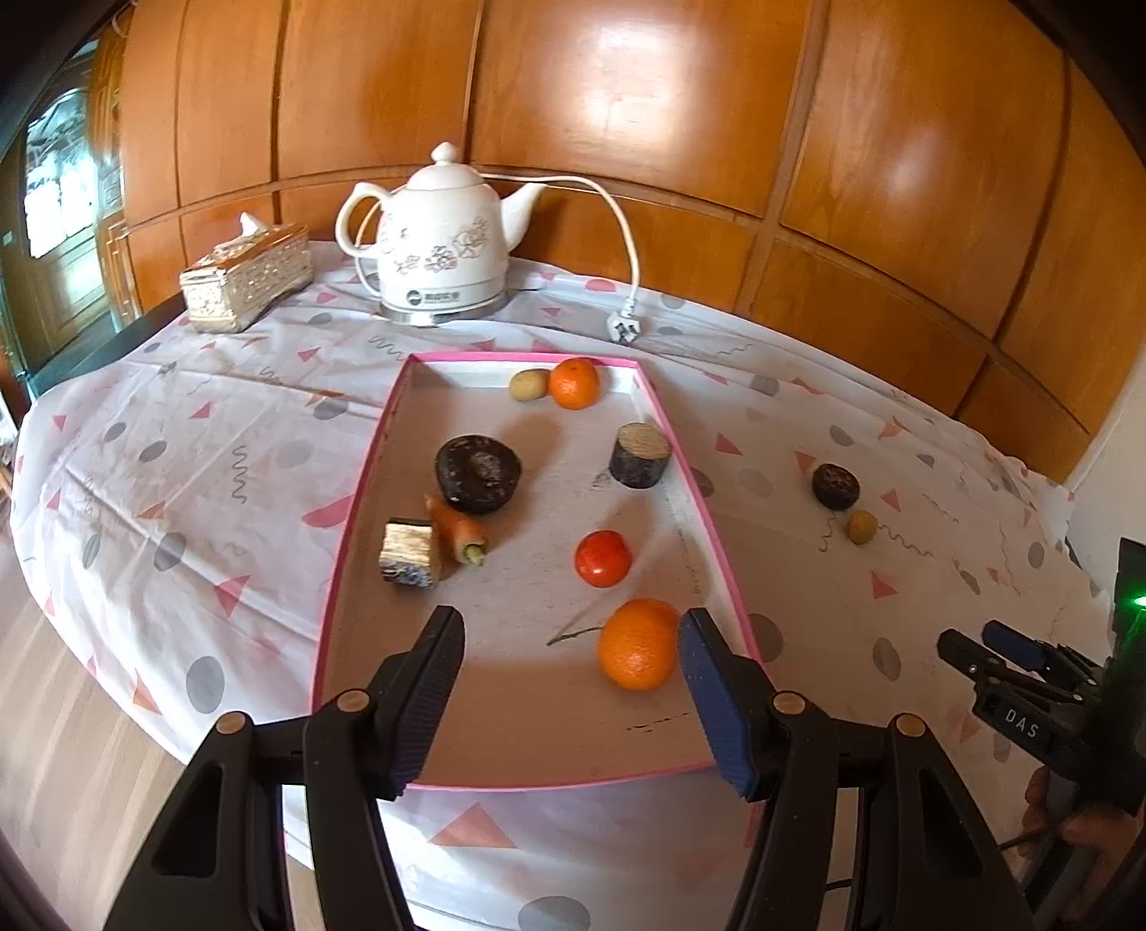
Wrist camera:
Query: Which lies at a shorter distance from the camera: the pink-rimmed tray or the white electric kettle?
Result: The pink-rimmed tray.
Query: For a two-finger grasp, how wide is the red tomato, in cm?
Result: 2.8 cm.
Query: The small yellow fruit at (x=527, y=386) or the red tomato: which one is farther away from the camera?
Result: The small yellow fruit.
